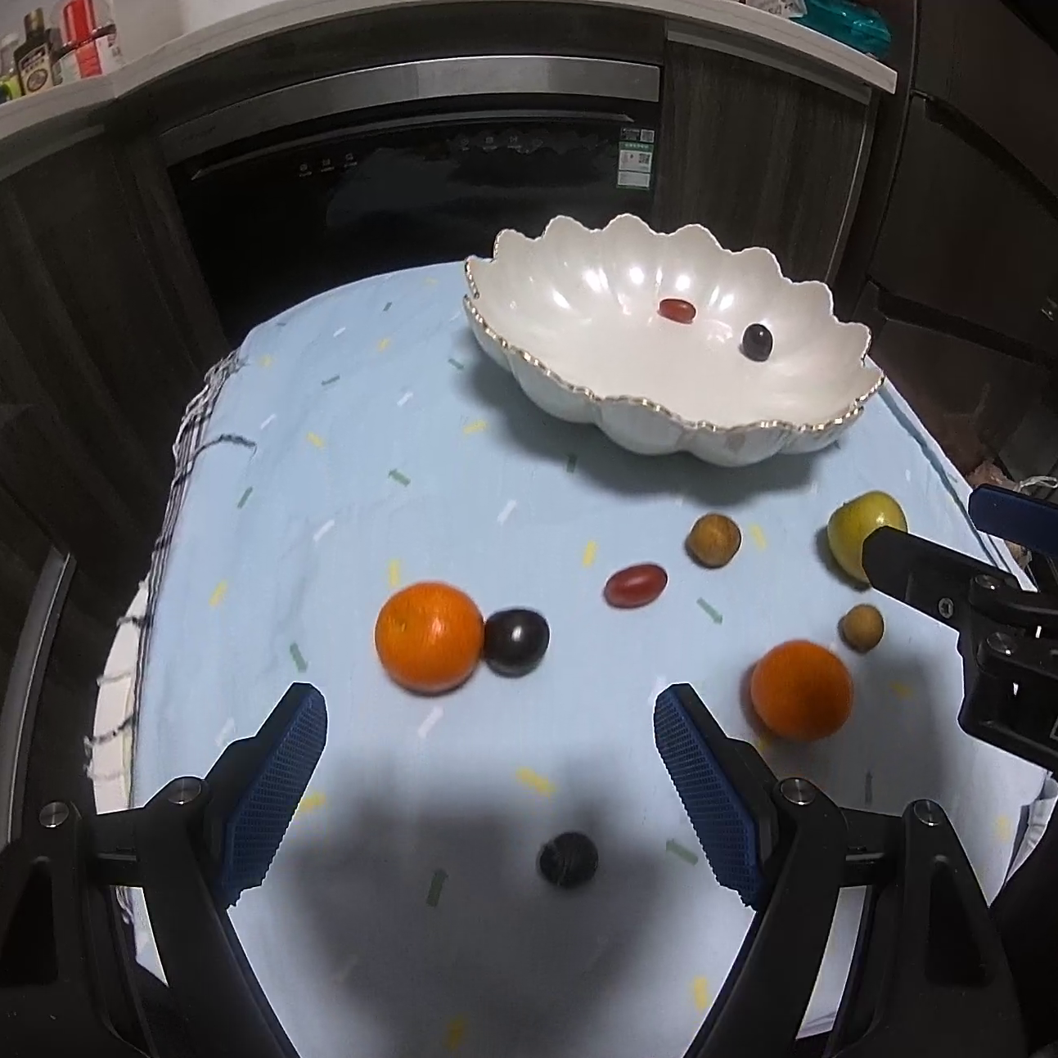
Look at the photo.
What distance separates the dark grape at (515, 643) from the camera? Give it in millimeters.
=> 199 mm
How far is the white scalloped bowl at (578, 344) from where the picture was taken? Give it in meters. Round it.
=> 0.34 m
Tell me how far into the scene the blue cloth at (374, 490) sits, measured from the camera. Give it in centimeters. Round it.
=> 27 cm
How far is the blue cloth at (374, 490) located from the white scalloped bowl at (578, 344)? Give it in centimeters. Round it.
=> 18 cm
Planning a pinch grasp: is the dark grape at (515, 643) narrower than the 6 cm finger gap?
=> yep
